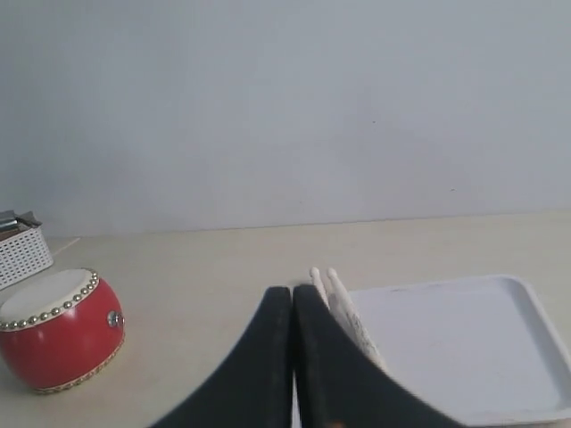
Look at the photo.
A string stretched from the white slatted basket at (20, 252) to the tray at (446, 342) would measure 834mm.
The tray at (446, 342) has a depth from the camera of 425mm.
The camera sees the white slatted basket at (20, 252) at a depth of 895mm.
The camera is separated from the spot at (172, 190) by 865mm.
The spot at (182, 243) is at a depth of 843mm.
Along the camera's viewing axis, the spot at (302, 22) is 615mm out.
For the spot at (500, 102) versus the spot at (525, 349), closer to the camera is the spot at (525, 349).
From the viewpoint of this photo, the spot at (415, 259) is 583mm away.
